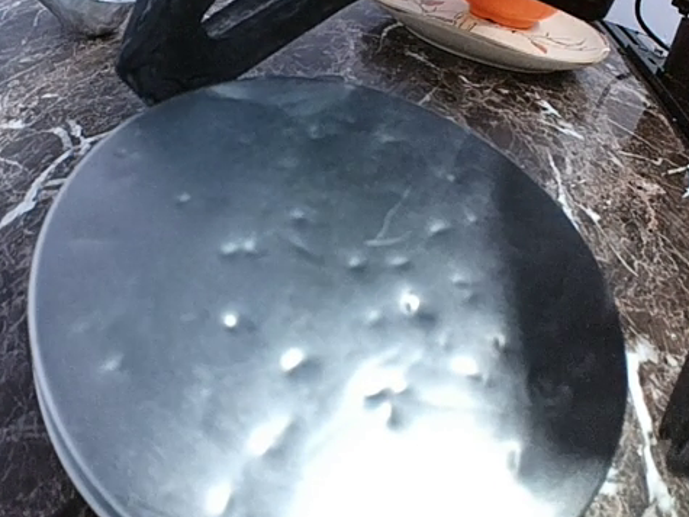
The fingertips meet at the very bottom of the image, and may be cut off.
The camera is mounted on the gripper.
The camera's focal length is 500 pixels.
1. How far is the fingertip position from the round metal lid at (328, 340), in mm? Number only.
56
